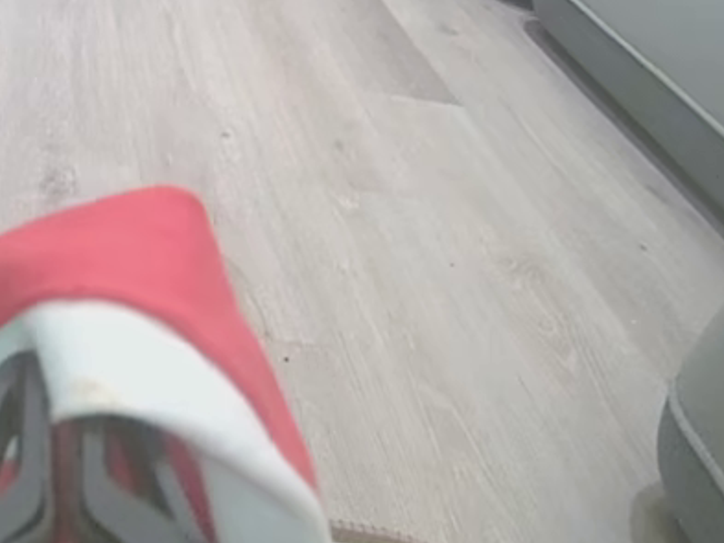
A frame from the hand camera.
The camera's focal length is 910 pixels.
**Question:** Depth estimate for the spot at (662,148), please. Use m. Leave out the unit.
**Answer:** 1.572

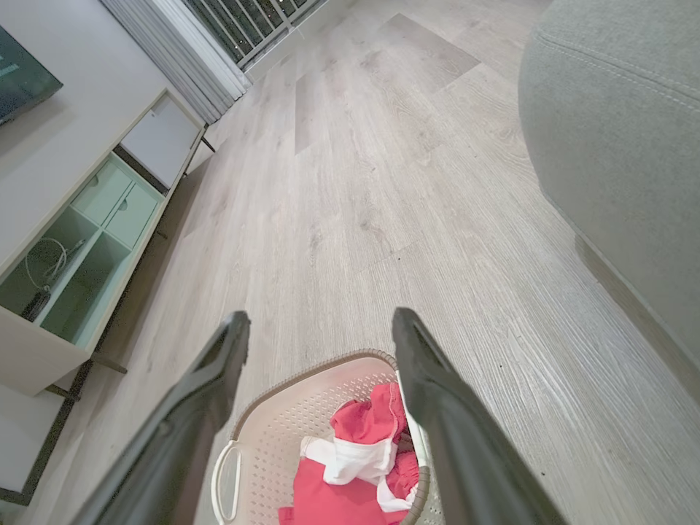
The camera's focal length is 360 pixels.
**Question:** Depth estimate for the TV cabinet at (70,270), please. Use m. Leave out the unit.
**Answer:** 1.210

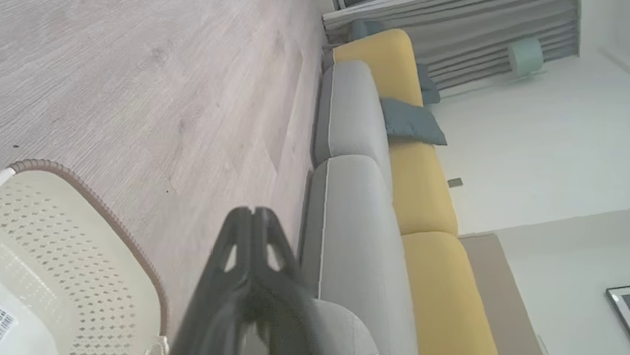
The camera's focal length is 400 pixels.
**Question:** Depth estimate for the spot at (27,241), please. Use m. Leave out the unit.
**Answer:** 0.453

